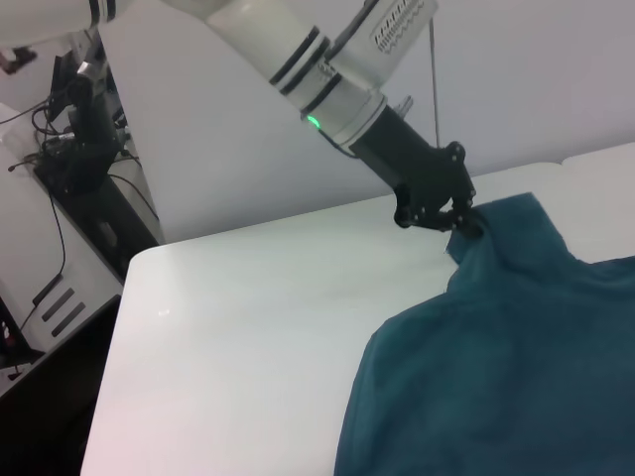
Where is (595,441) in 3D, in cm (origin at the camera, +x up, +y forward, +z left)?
(-13.9, 41.7, -18.7)

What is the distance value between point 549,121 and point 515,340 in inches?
16.78

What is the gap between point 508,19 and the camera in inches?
29.38

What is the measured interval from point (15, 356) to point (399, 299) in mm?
1643

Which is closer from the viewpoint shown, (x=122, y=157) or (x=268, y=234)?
(x=268, y=234)

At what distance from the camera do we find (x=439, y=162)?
551 mm

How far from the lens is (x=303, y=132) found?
0.785 metres

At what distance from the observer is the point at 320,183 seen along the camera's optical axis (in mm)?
826

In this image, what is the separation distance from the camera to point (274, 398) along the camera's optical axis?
0.513m

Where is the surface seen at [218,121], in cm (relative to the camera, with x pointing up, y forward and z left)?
(15.1, 76.6, 13.3)

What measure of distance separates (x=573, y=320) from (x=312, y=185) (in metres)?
0.409

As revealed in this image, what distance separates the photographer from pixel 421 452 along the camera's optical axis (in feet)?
1.426

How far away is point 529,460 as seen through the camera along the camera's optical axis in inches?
16.25

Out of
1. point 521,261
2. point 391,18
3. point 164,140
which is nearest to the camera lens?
point 391,18

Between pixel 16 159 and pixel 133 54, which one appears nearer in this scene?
pixel 133 54

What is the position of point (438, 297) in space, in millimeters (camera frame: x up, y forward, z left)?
(-56, 591, -112)

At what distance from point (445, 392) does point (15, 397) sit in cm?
42.8

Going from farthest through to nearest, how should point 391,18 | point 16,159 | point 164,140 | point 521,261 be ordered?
point 16,159 → point 164,140 → point 521,261 → point 391,18

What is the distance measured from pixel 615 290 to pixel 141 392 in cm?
43.8

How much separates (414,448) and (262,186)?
0.465m

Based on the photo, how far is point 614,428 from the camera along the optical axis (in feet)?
1.388

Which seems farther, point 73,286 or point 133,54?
point 73,286

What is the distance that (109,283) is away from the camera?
5.926 feet
